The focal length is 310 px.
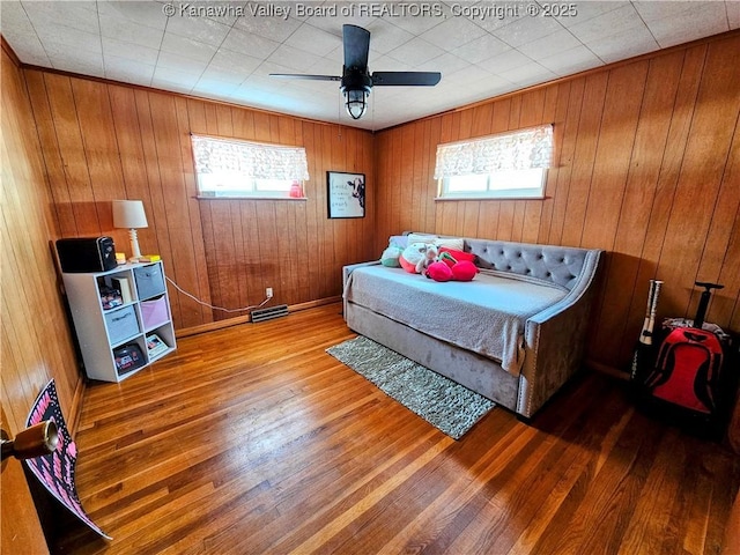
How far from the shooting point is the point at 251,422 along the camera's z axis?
1.99m

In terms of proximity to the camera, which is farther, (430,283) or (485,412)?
(430,283)

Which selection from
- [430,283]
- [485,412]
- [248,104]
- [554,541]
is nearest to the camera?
[554,541]

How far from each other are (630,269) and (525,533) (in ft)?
6.67

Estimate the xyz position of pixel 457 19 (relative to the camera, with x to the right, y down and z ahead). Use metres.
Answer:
(0.49, -1.44, 1.74)

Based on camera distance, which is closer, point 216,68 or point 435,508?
point 435,508

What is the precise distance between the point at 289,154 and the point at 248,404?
269 centimetres

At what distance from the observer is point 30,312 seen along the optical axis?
166 cm

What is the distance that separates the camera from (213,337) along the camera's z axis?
3234 mm

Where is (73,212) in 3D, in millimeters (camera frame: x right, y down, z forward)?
(-2402, -529, 2527)

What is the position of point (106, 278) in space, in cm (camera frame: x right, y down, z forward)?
(-214, 0, 254)

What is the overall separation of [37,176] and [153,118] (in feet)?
3.26

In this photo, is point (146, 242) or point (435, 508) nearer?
point (435, 508)

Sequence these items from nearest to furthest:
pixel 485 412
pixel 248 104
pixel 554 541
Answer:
pixel 554 541
pixel 485 412
pixel 248 104

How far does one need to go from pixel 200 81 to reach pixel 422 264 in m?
2.46

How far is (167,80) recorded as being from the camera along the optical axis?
2.55 m

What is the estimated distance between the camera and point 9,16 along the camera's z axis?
1639 mm

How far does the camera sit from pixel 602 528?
136 centimetres

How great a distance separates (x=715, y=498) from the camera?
1.48 meters

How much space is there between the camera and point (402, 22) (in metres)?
1.76

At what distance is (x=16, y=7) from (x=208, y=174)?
1.60 m

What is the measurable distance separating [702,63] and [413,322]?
252 cm

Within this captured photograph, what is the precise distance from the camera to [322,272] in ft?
13.8
